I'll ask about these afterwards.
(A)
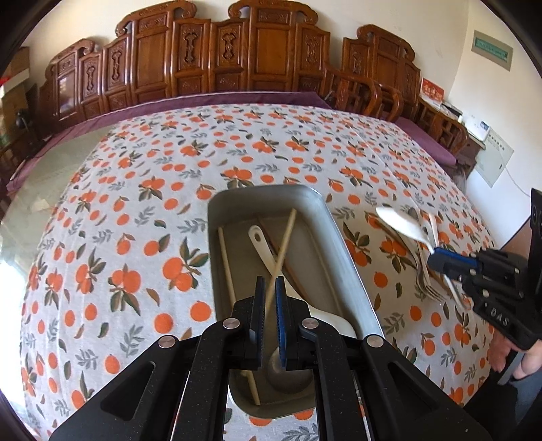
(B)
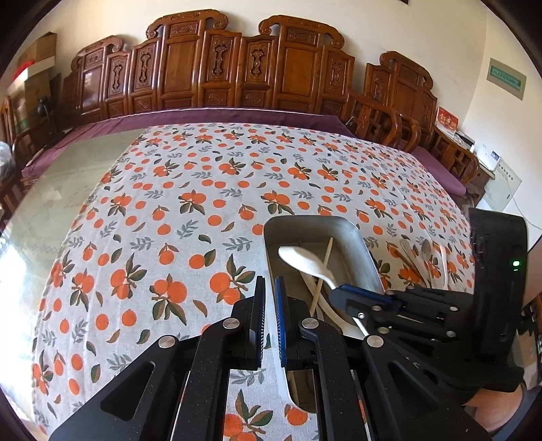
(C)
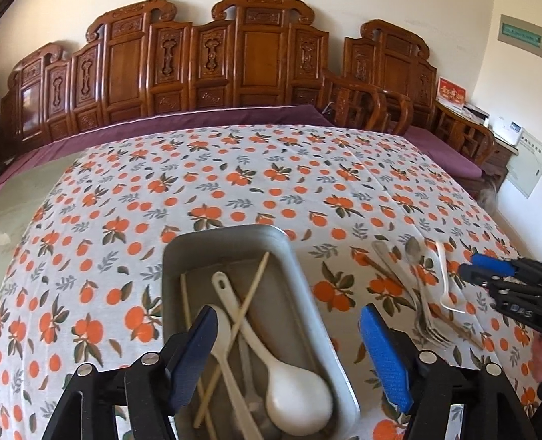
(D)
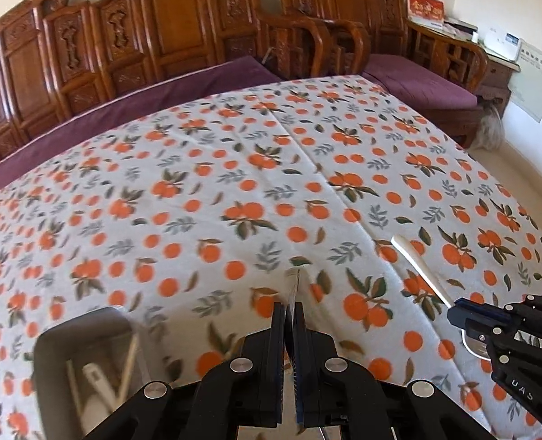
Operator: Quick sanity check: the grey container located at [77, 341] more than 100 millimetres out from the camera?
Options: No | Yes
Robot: Yes
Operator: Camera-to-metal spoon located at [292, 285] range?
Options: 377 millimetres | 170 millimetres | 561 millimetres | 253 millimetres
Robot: 253 millimetres
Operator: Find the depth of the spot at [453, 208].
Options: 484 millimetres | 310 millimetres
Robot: 310 millimetres
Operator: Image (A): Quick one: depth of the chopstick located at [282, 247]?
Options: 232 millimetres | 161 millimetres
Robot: 232 millimetres
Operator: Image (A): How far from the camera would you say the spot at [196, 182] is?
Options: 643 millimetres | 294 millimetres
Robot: 294 millimetres
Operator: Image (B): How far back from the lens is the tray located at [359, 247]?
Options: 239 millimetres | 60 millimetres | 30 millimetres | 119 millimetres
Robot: 239 millimetres
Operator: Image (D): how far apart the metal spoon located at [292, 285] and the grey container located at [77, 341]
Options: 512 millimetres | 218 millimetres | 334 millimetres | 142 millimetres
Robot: 218 millimetres
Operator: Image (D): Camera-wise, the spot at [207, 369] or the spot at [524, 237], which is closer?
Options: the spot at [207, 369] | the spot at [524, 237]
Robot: the spot at [207, 369]
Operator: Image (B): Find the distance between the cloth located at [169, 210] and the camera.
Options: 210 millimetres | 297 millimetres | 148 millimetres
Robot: 297 millimetres
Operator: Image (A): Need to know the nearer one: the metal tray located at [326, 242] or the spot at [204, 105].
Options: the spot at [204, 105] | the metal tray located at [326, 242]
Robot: the metal tray located at [326, 242]
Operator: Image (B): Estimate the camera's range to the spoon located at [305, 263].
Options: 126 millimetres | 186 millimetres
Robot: 186 millimetres
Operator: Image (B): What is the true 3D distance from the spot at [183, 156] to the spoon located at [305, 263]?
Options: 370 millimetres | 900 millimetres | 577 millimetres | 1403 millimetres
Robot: 370 millimetres
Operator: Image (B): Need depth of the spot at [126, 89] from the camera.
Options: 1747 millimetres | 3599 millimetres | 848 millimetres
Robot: 848 millimetres
